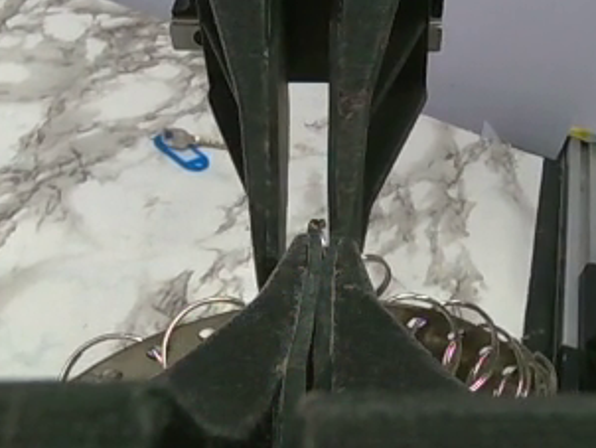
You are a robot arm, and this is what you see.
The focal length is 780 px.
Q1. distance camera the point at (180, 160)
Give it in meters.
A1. Around 0.561 m

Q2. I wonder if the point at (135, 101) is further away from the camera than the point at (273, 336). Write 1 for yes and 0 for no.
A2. 1

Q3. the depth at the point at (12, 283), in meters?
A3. Around 0.441 m

